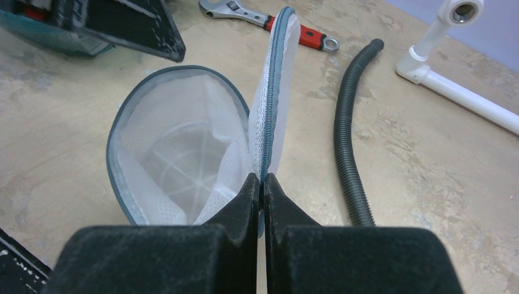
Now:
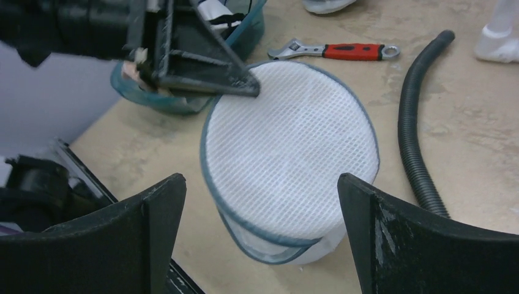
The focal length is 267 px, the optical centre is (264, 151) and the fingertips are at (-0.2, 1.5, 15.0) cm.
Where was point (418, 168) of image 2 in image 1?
[352, 170]
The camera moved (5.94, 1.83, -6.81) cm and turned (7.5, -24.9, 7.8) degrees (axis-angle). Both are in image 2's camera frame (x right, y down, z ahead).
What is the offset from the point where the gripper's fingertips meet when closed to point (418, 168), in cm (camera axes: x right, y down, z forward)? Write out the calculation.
Same point in image 1: (352, 170)
Lens distortion: small
Corrected for the turn = (352, 170) rotated by (-7.5, 24.9, -7.8) degrees = (523, 192)
Parallax in x = 523 - 418 = 105 px
Pixels from centre = 523 - 264 = 259 px
Depth = (focal length * move right - pixels from centre * move ahead) / parallax = (267 * 5.94 - 259 * (-6.81)) / 105 = (1585.98 - (-1763.79)) / 105 = 3349.77 / 105 = 31.9 cm
Right of the camera ≈ 18.6 cm
Down from the camera ≈ 2.0 cm
From the fingertips = (right, down, depth) - fingertips = (18.6, 2.0, 31.9) - (-0.2, 1.5, 15.0) = (18.8, 0.5, 16.9) cm
If I closed now, would that point be between the fingertips? no
